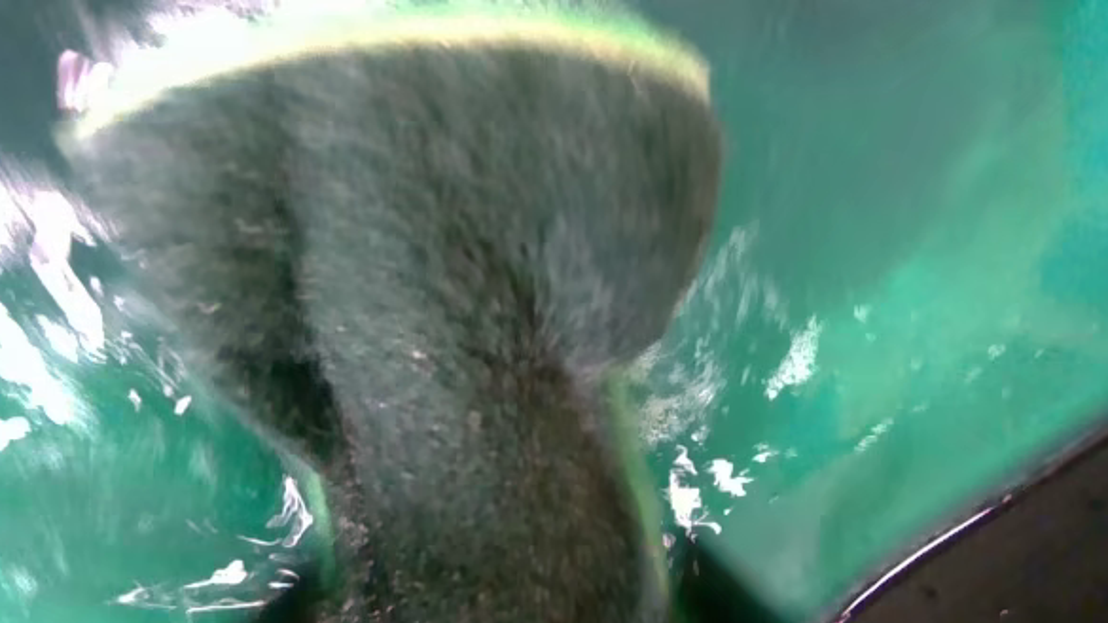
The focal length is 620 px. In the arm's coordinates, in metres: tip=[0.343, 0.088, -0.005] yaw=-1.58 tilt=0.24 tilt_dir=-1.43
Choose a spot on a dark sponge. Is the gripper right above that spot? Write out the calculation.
Dark sponge: pixel (461, 341)
Where the gripper would land: (505, 540)
Offset right in the image ~ -0.007 m
Offset up in the image ~ 0.040 m
Image right, in the arm's axes = (cos(yaw), sin(yaw)) = (cos(-1.58), sin(-1.58)) = (-0.009, -1.000)
Image up, in the arm's axes = (-sin(yaw), cos(yaw)) = (1.000, -0.009)
Move = offset right * image right + offset up * image up = -0.007 * (-0.009, -1.000) + 0.040 * (1.000, -0.009) = (0.040, 0.007) m
New position = tip + move = (0.343, 0.088) + (0.040, 0.007) = (0.383, 0.095) m
Length of the move = sqrt(0.040**2 + 0.007**2) = 0.041 m
Lined up (within 0.02 m)? 0.041 >= 0.02, so no
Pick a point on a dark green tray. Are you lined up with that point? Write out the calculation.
Dark green tray: pixel (896, 228)
Where the gripper would land: (505, 540)
Offset right in the image ~ 0.061 m
Offset up in the image ~ 0.049 m
Image right, in the arm's axes = (cos(yaw), sin(yaw)) = (cos(-1.58), sin(-1.58)) = (-0.009, -1.000)
Image up, in the arm's axes = (-sin(yaw), cos(yaw)) = (1.000, -0.009)
Move = offset right * image right + offset up * image up = 0.061 * (-0.009, -1.000) + 0.049 * (1.000, -0.009) = (0.048, -0.061) m
New position = tip + move = (0.343, 0.088) + (0.048, -0.061) = (0.391, 0.027) m
Length of the move = sqrt(0.048**2 + (-0.061)**2) = 0.078 m
Lined up (within 0.02 m)? 0.078 >= 0.02, so no
